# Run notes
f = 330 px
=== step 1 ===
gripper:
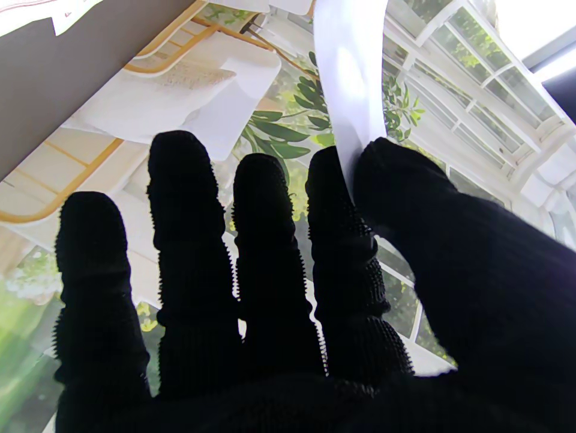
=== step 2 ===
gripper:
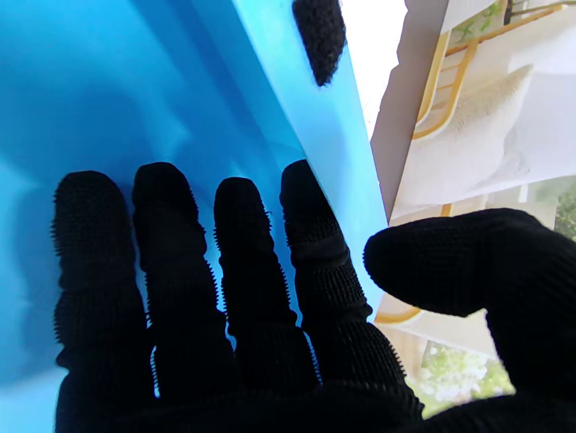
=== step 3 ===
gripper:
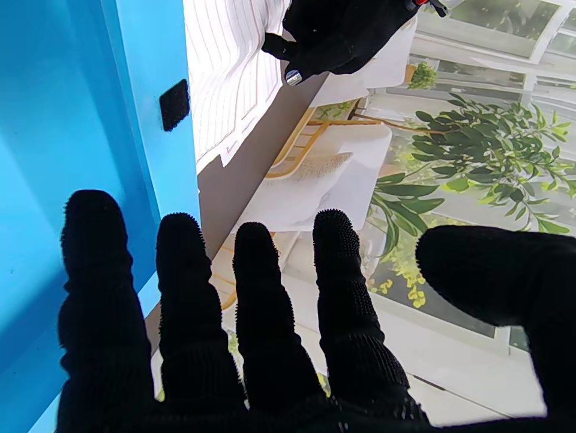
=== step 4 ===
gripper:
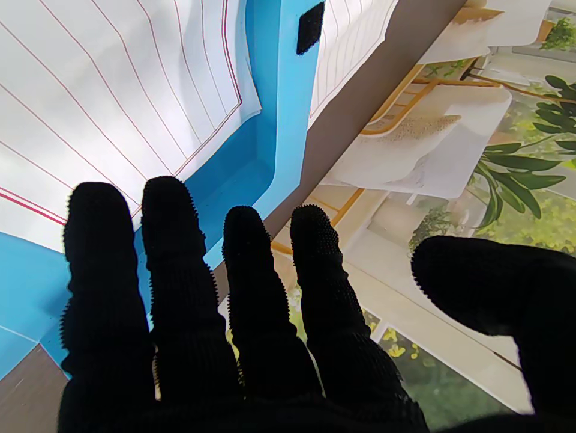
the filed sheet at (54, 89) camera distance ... 12.8 centimetres
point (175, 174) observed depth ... 23.9 centimetres
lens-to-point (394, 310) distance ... 47.9 centimetres
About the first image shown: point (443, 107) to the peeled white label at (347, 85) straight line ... 99.9 centimetres
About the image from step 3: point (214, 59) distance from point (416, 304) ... 42.6 centimetres
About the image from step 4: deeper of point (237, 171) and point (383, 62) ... Point (383, 62)
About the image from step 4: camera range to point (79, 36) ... 12.4 centimetres
